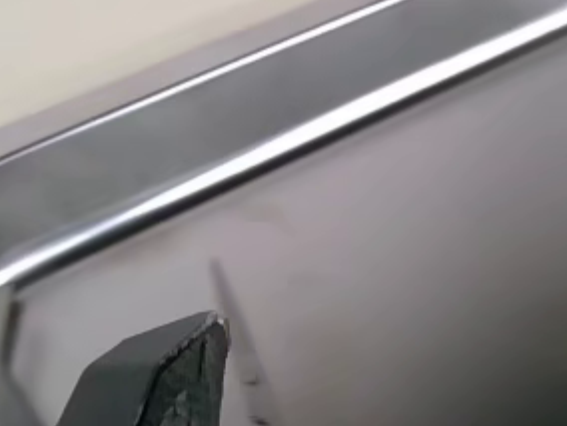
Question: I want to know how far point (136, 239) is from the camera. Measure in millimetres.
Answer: 190

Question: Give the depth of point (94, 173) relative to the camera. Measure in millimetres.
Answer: 188

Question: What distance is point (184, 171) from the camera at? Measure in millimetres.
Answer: 196

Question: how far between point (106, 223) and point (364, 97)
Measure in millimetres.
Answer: 74

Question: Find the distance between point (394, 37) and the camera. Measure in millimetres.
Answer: 207

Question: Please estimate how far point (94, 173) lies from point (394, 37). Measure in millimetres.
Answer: 84

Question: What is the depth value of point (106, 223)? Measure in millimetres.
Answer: 193

